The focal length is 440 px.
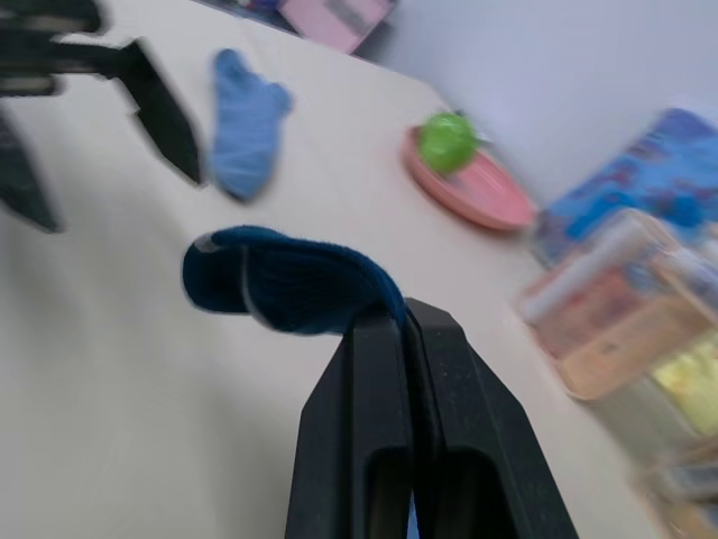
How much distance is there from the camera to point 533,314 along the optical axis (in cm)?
42.6

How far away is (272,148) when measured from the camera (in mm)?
359

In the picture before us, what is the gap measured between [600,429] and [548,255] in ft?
0.79

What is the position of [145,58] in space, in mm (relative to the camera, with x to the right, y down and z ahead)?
(-101, -100, 207)

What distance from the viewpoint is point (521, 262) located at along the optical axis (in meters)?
0.49

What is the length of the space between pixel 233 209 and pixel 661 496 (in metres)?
0.39

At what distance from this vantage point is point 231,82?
42.0cm

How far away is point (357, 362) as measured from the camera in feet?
0.22

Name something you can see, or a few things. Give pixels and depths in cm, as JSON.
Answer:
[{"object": "dark navy fabric sock", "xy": [287, 279], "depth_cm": 11.0}]

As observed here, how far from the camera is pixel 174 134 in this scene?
0.21 metres

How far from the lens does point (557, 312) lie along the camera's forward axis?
0.41 meters

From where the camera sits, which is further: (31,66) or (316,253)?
(31,66)

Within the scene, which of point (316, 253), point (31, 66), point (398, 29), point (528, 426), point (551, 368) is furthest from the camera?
point (398, 29)

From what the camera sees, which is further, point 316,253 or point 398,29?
point 398,29

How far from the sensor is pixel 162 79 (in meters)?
0.21

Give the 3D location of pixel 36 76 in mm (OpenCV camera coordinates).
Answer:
(-141, -84, 190)

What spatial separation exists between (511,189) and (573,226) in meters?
0.10
